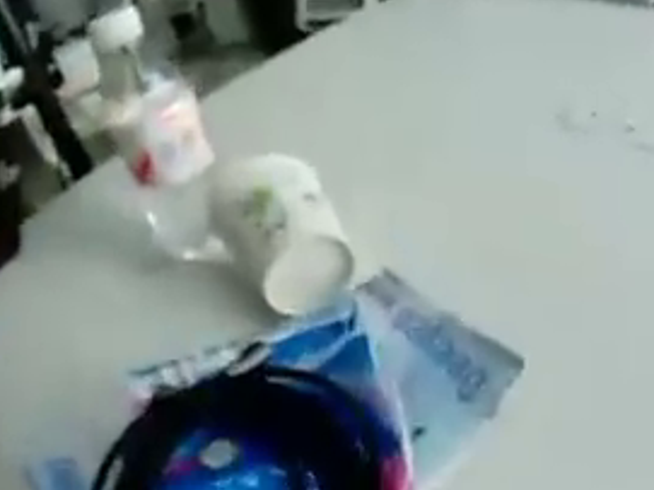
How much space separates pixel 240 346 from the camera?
25.4 cm

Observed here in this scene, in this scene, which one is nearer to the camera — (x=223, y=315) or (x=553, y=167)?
(x=223, y=315)

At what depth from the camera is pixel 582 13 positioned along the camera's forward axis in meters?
0.728

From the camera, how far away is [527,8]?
779 mm

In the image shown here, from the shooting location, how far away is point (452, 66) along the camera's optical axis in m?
0.576

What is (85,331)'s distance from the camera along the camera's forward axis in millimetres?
310

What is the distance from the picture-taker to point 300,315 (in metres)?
0.283

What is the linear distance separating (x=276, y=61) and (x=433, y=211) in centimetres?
48.5

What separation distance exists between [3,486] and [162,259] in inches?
7.79

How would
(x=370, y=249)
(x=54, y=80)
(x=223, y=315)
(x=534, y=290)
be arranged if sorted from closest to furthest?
(x=534, y=290), (x=223, y=315), (x=370, y=249), (x=54, y=80)

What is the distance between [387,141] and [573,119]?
17.7 cm

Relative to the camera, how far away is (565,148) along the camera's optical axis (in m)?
0.382

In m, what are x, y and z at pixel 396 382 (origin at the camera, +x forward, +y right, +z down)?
(0.226, 0.033, 0.061)

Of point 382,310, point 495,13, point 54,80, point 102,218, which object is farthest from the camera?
point 495,13

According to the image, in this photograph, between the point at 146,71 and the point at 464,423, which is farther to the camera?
the point at 146,71

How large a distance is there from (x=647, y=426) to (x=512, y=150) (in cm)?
25.3

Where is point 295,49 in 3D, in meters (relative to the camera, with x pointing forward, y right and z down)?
(0.774, -0.038, -0.311)

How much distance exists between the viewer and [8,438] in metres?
0.241

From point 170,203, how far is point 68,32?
4.565 metres

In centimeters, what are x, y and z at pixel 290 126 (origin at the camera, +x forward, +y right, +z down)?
(51.1, -3.3, -12.0)

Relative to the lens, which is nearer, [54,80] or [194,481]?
[194,481]

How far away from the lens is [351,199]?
1.231 ft

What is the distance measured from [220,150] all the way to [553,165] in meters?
0.311
